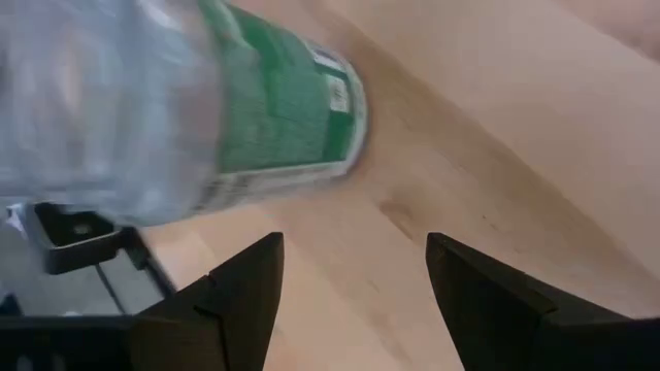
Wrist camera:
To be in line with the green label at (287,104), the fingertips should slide 2.1 cm left.
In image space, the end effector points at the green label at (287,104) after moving up.
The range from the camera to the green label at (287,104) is 9.0 cm.
